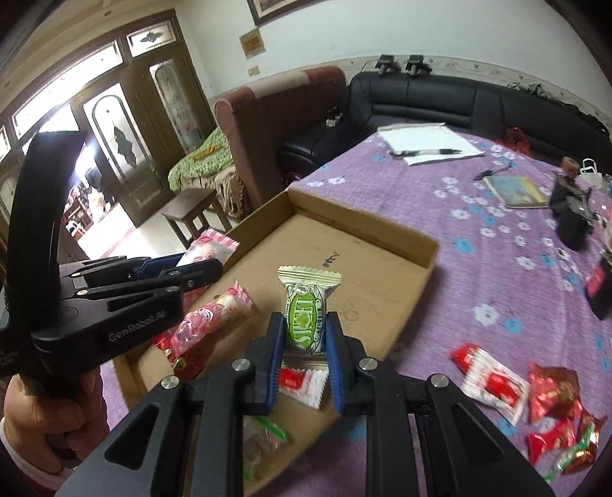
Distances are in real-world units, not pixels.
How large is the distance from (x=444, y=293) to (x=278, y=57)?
2.31 m

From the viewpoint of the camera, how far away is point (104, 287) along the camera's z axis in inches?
3.48

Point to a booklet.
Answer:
(516, 191)

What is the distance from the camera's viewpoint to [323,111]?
1.34m

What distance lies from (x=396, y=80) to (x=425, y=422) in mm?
1538

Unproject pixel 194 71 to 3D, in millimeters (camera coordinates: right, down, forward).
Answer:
(-1459, -2457, 2120)

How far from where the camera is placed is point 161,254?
181.7 cm

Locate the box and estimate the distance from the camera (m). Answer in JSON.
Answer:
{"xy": [383, 268], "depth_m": 0.227}

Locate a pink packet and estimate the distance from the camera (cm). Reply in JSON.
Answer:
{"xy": [209, 321], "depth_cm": 20.4}

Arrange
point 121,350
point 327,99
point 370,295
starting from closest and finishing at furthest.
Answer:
point 121,350
point 370,295
point 327,99

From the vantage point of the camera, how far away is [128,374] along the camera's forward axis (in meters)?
0.17

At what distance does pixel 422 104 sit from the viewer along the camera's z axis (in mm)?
981

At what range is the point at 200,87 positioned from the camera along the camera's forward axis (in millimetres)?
2309

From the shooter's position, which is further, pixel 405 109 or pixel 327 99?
pixel 327 99

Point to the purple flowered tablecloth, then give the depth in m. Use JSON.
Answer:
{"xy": [497, 268], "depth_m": 0.188}

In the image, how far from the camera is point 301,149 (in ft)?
3.82

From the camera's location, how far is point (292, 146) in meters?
1.20

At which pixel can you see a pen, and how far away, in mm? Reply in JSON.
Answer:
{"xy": [430, 151], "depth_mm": 374}

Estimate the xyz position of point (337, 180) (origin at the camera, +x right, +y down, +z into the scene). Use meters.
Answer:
(0.052, -0.123, 0.358)

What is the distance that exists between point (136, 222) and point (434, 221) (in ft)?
10.29

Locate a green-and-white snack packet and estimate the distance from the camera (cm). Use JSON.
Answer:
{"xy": [306, 310], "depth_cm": 11.5}

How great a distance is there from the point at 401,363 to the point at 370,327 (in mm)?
42

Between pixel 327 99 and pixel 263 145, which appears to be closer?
pixel 263 145
